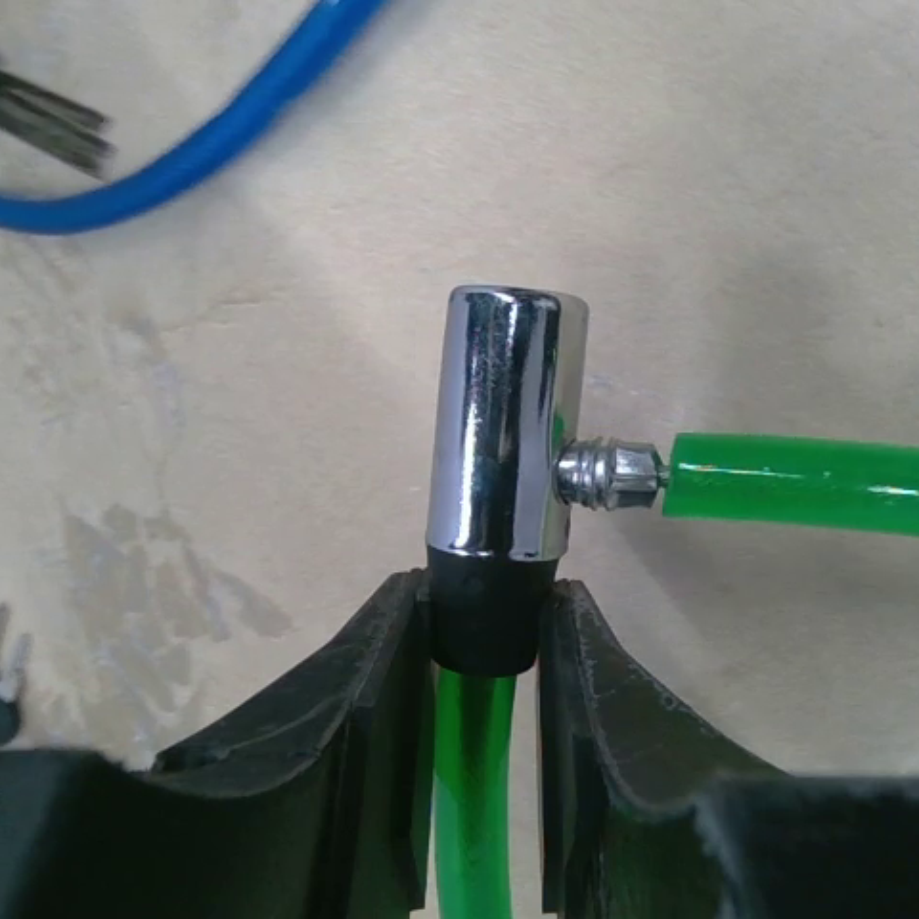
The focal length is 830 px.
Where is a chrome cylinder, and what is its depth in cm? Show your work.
Position in the image: (515, 330)
Endpoints: (494, 559), (519, 290)
Size in pixels = √((519 - 494)² + (559 - 290)²) = 270 px
Real size ≈ 3.9 cm
Distance = focal length · real size / size in pixels = 830 · 3.9 / 270 = 12.0 cm
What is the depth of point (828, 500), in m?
0.119
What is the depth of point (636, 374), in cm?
18.3
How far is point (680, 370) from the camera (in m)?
0.178
